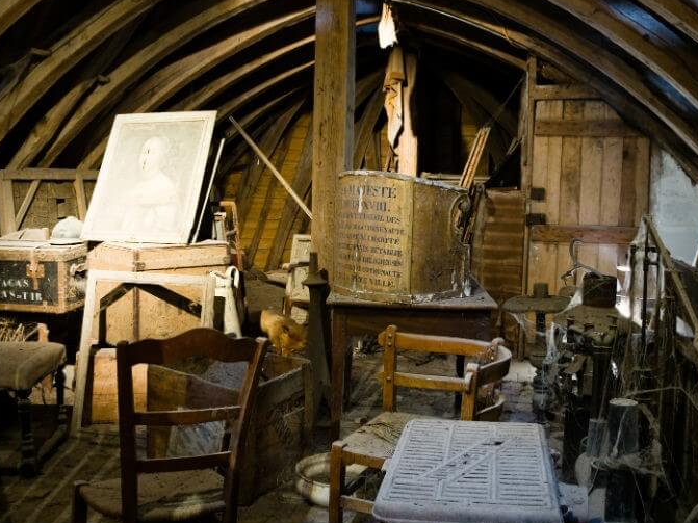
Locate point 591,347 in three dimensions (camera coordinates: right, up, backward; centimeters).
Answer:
(125, -45, -384)

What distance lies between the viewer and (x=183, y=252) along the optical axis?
542 centimetres

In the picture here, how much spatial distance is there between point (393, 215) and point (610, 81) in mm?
3297

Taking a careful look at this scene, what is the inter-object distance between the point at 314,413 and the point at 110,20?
11.0 ft

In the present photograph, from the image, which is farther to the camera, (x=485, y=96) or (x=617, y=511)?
(x=485, y=96)

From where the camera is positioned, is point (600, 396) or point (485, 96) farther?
point (485, 96)

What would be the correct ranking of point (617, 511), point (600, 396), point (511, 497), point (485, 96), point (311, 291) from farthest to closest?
point (485, 96)
point (311, 291)
point (600, 396)
point (617, 511)
point (511, 497)

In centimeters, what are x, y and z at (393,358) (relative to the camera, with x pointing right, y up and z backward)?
(21, -46, -358)

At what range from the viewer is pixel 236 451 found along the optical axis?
2.73 meters

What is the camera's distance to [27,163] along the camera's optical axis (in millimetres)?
6310

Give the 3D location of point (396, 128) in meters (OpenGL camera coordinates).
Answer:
(0.48, 1.34, -7.57)

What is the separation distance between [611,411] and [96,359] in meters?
3.47

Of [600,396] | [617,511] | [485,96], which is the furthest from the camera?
[485,96]

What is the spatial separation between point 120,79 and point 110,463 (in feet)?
11.5

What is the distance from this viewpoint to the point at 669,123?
5.30 meters

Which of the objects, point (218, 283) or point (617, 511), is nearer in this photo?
point (617, 511)

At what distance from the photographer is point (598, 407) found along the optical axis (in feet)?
12.4

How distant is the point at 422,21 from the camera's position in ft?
25.3

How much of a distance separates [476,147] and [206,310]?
3.24 m

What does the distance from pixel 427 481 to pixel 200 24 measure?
5.20 meters

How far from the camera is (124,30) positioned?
6.25m

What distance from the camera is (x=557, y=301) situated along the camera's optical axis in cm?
577

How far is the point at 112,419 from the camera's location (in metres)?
4.99
